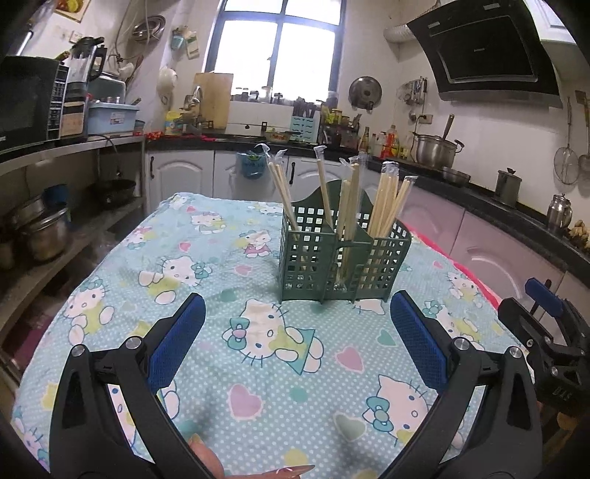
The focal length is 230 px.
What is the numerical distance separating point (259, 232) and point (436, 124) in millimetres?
1484

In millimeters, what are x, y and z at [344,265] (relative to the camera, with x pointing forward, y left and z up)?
(304, -68, -42)

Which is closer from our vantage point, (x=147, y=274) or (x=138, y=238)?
(x=147, y=274)

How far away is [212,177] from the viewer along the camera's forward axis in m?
1.168

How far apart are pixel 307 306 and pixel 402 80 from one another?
2090 mm

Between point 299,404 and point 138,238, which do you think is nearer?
point 299,404

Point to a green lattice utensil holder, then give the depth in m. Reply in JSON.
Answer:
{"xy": [342, 254], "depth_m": 0.296}

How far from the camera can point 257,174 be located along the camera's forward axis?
3.666 ft

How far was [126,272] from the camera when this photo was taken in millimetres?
287

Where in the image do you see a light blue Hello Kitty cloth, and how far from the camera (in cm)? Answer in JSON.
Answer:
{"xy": [257, 349], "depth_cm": 21.8}

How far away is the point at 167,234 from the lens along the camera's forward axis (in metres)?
0.425

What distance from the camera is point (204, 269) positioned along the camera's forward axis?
34.0cm

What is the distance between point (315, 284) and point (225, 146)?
41.45 inches

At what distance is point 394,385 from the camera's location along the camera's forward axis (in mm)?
183

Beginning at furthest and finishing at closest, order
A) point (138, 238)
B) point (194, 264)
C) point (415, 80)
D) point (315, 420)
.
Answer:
point (415, 80)
point (138, 238)
point (194, 264)
point (315, 420)

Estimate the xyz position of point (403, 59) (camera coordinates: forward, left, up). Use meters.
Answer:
(1.405, -0.980, 1.579)

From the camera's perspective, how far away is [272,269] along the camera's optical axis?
1.211 feet

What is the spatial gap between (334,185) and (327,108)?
1.542 meters

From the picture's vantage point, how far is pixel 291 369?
0.657 feet
